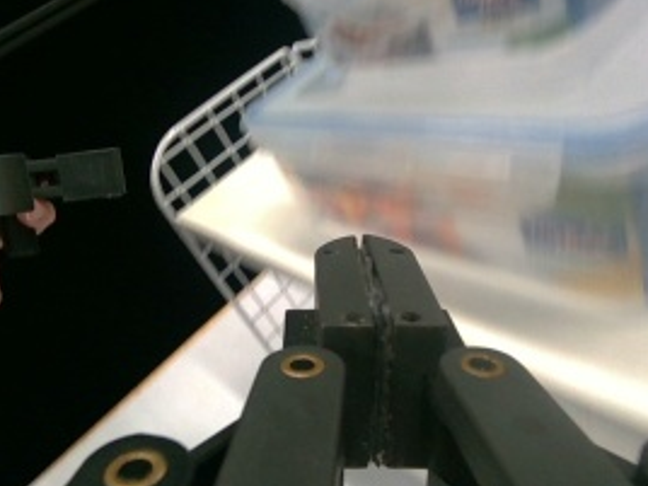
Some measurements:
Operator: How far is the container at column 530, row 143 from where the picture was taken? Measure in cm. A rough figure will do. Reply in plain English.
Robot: Along the camera's viewing axis, the container at column 530, row 143 is 14 centimetres out.
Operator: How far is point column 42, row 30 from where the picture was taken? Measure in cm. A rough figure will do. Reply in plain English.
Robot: Along the camera's viewing axis, point column 42, row 30 is 99 centimetres out.
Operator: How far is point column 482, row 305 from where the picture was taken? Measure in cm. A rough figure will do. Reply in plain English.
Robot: Along the camera's viewing axis, point column 482, row 305 is 19 centimetres out.
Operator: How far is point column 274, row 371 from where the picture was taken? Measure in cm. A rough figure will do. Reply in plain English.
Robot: Along the camera's viewing axis, point column 274, row 371 is 7 centimetres out.
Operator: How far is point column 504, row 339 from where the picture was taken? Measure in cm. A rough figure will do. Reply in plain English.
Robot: Along the camera's viewing axis, point column 504, row 339 is 17 centimetres out.
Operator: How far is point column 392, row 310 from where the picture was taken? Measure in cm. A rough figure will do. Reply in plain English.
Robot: Along the camera's viewing axis, point column 392, row 310 is 8 centimetres out.
